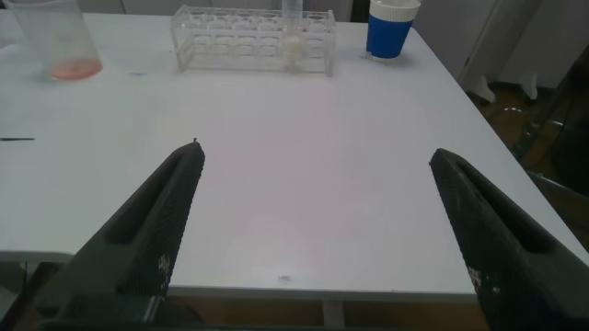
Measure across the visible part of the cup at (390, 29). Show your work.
True span ≈ 6.2 cm
Edge pixels: (368, 27), (407, 31)
Span in the image = √((407 - 368)² + (31 - 27)²) = 39 px
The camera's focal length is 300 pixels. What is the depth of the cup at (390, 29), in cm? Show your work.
Depth = focal length × true span / span in the image = 300 × 6.2 / 39 = 47.7 cm
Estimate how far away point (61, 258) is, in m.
0.245
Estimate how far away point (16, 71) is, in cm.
45.0
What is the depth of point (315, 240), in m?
0.258
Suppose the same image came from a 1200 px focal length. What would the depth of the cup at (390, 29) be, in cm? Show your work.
Depth = focal length × true span / span in the image = 1200 × 6.2 / 39 = 190.8 cm
